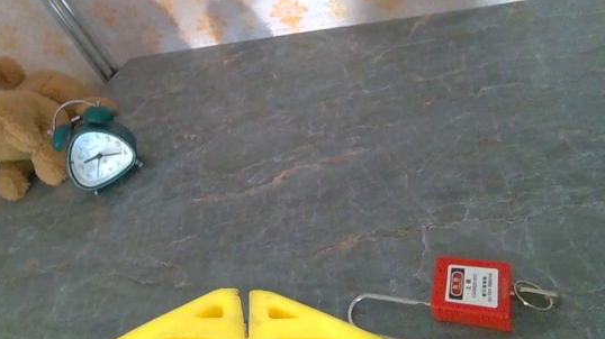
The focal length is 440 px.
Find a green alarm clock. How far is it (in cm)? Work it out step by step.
Position in the image: (101, 145)
Edge pixels: (66, 156), (120, 123)
Apparent size = √((120 - 66)² + (156 - 123)²) = 63 px
Actual size ≈ 7.5 cm
Distance from the camera = focal length · actual size / apparent size = 440 · 7.5 / 63 = 52.4 cm
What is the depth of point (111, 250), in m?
0.481
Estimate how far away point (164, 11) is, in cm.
73.3
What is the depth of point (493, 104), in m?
0.406
